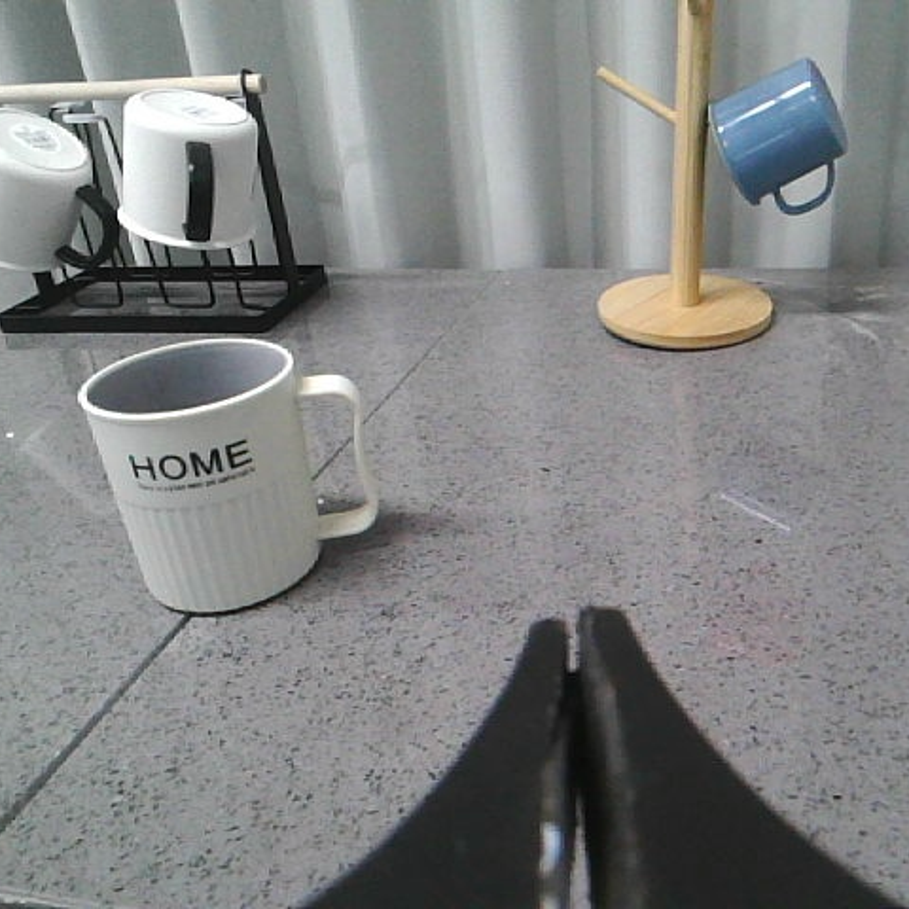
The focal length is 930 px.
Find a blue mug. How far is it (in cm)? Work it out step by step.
Location: (779, 131)
Opposite edges: (731, 172), (839, 117)
Apparent size = sqrt((839 - 731)^2 + (172 - 117)^2) = 121 px
Physical size: about 7.2 cm
Distance from the camera = focal length * physical size / apparent size = 930 * 7.2 / 121 = 55.3 cm
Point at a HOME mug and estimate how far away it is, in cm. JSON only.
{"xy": [194, 421], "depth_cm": 35.2}
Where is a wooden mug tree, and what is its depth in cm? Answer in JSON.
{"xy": [678, 311], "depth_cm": 66.8}
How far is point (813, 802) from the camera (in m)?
0.293
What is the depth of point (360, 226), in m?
0.841
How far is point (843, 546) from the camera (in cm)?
41.7
